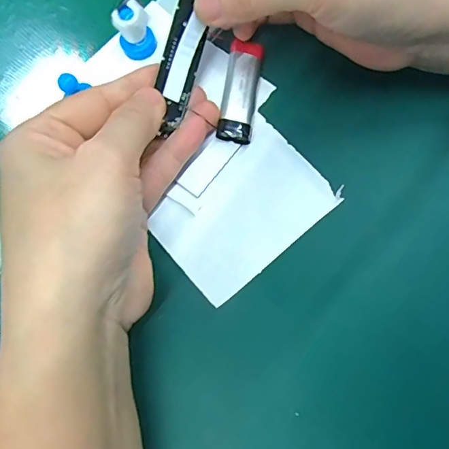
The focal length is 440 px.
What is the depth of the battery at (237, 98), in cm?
21.9
